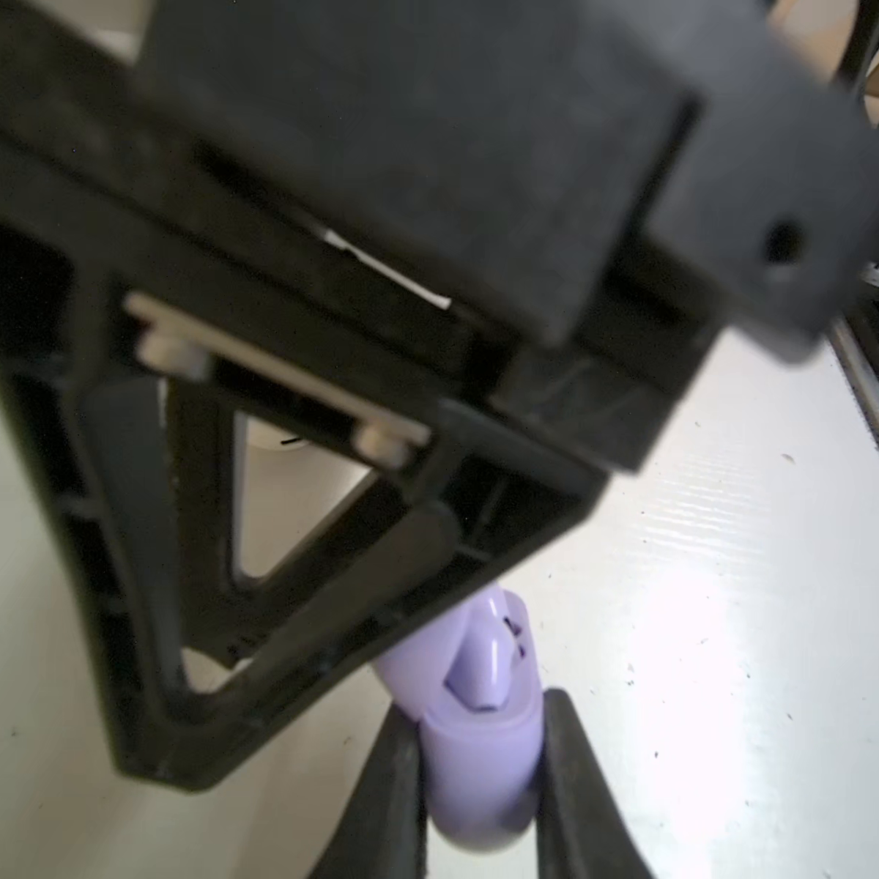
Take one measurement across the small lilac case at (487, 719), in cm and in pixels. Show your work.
Physical size ≈ 2.0 cm
Edges: (421, 745), (544, 698)
Size in pixels = √((544 − 421)² + (745 − 698)²) = 132 px
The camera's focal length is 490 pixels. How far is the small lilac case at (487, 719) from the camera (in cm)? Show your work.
Depth = focal length × physical size / size in pixels = 490 × 2.0 / 132 = 7.4 cm
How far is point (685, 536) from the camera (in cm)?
20.7
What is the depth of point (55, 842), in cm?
13.3
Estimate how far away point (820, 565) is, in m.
0.204
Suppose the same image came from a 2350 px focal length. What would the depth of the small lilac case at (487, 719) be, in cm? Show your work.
Depth = focal length × physical size / size in pixels = 2350 × 2.0 / 132 = 35.6 cm
